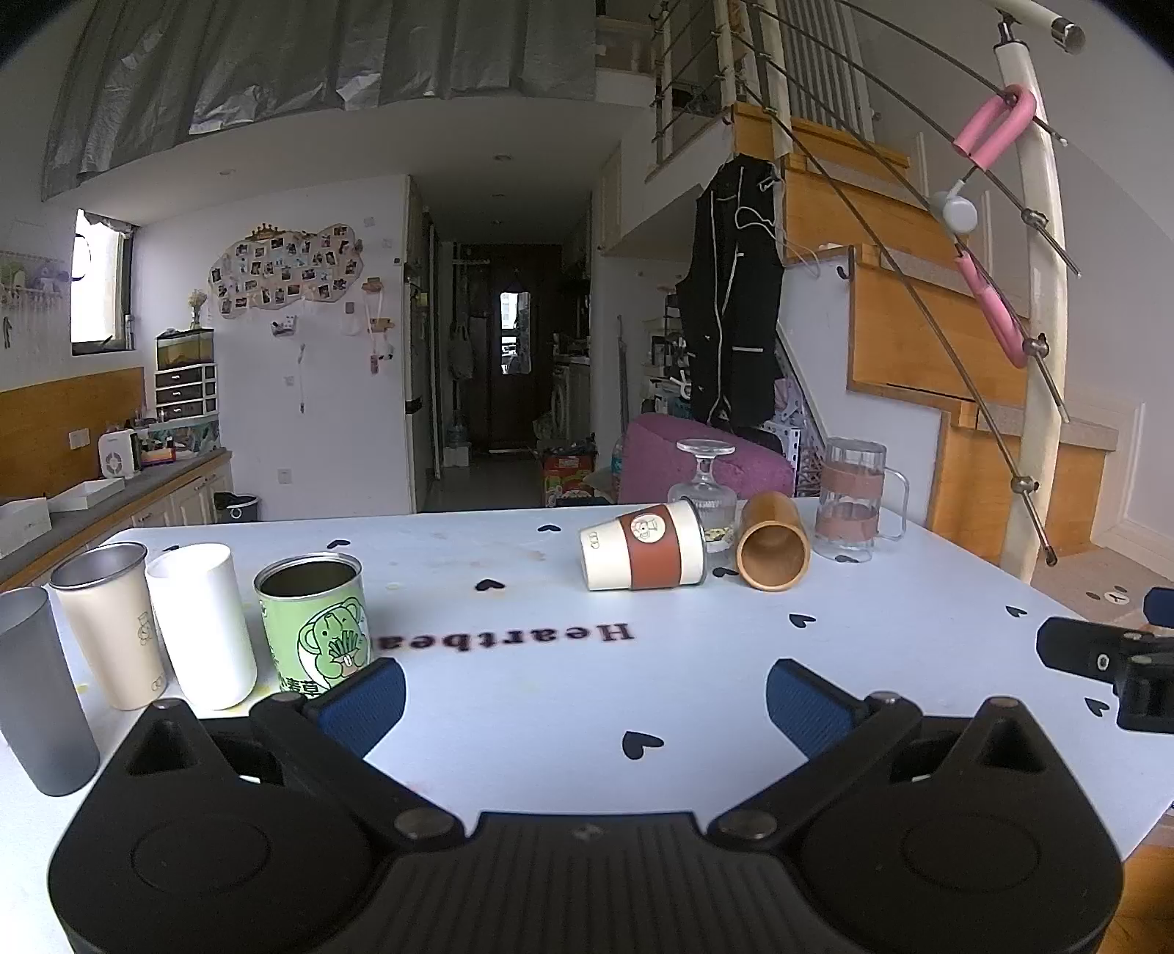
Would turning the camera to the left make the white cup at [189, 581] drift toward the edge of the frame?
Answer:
no
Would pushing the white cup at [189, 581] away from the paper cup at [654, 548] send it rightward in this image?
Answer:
no
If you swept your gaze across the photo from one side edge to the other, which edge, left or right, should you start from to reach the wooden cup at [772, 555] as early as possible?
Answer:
right
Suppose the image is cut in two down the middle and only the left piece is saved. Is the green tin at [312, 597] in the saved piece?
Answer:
yes
